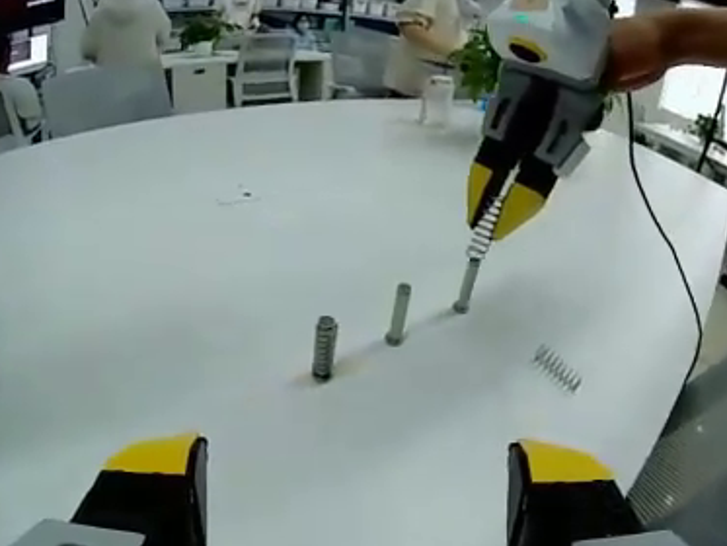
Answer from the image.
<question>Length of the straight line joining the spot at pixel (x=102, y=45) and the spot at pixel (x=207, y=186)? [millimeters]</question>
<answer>My estimate is 2072 millimeters.</answer>
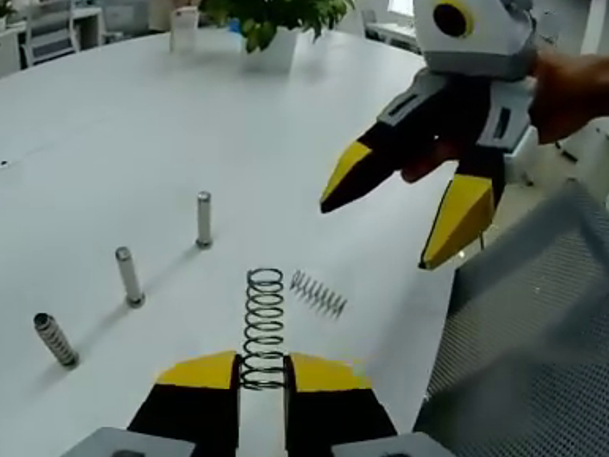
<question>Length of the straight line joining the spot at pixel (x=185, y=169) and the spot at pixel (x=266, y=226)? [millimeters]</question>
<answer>My estimate is 140 millimeters.</answer>
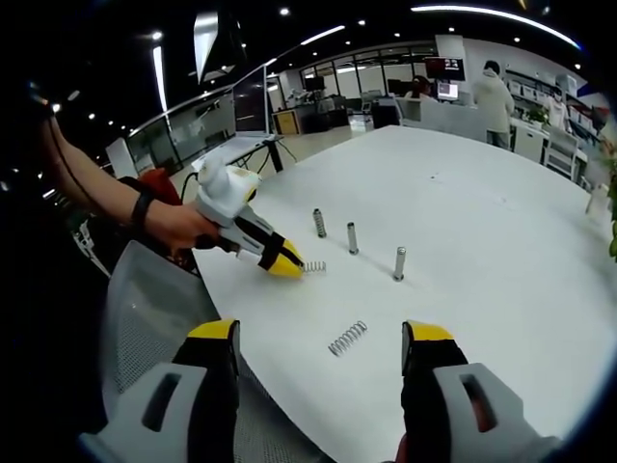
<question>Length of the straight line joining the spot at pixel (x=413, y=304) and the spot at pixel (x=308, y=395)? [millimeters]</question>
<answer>My estimate is 177 millimeters.</answer>
